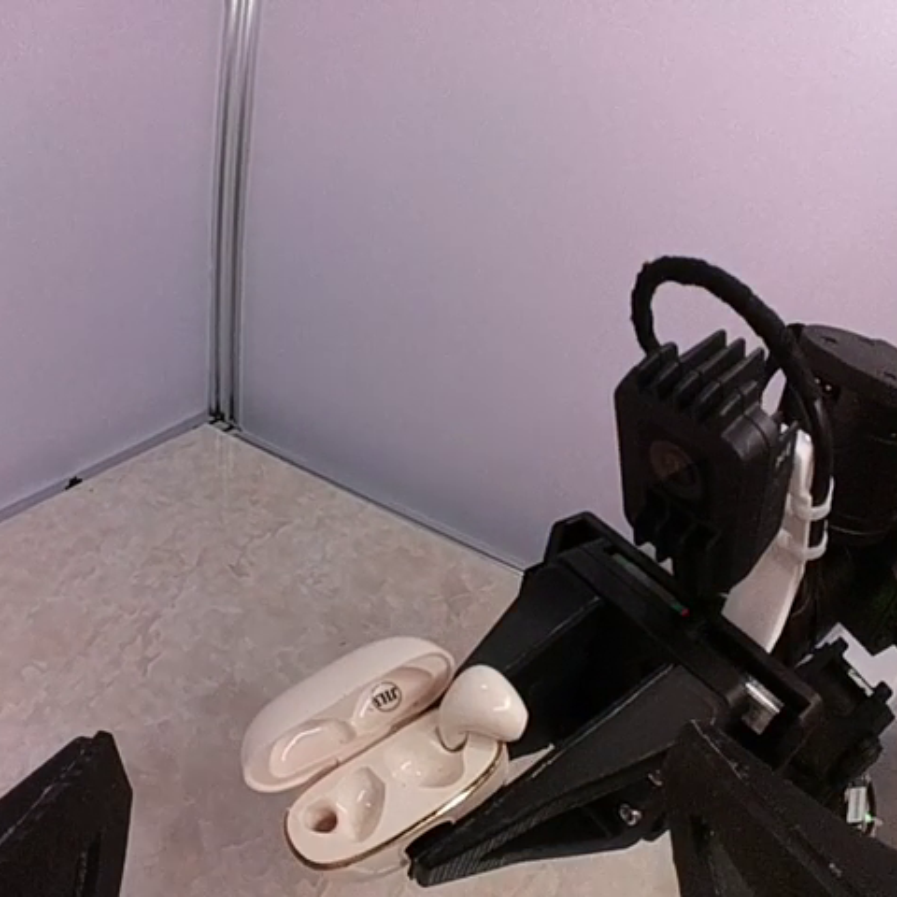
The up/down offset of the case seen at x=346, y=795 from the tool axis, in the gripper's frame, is 1.5 inches down.
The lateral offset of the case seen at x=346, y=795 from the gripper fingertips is 0.4 inches to the left.
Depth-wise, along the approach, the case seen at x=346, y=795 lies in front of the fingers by 0.9 inches.
